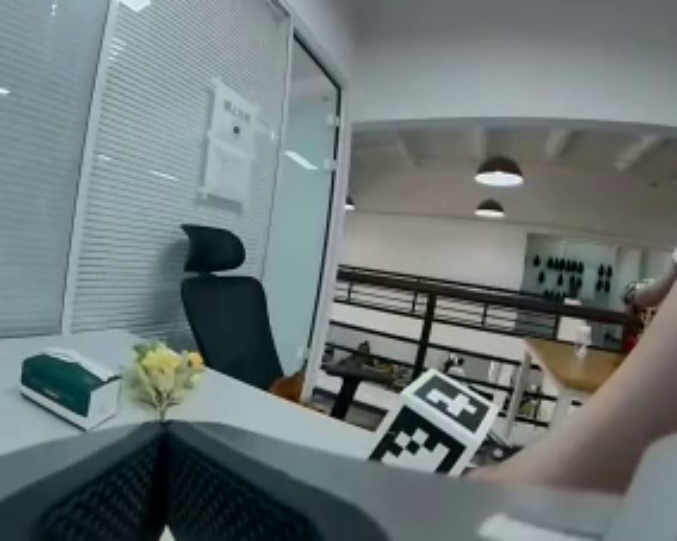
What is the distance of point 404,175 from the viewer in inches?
210.58

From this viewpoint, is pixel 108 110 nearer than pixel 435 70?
Yes

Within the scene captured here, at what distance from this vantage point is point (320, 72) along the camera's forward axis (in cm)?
237.3

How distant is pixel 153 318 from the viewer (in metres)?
1.142

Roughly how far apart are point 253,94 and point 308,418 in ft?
4.668

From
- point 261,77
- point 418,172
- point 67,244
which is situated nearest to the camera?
point 67,244

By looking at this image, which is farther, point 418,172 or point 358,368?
point 418,172

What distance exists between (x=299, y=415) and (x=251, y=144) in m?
1.244

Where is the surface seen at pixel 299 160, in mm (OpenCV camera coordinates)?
(-208, -656, 2155)

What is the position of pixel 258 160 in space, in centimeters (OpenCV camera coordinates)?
(-35.3, -52.5, 166.5)

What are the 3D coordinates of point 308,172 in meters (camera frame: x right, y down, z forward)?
(-0.166, -0.619, 2.307)

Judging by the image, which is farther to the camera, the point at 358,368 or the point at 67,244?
the point at 358,368

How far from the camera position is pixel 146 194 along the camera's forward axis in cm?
102.9

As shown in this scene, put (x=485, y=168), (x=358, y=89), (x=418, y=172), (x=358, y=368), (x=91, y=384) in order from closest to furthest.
(x=91, y=384) → (x=358, y=368) → (x=358, y=89) → (x=485, y=168) → (x=418, y=172)

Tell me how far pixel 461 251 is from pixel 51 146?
16.602ft

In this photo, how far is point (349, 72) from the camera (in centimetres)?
277.3

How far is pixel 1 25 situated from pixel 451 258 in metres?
5.240

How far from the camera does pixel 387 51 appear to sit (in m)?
2.850

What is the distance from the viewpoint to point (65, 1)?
0.620 metres

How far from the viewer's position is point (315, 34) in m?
2.144

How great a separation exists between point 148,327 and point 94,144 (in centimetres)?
66.4

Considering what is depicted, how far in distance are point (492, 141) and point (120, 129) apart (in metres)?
4.473

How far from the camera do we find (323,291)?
2.810 meters
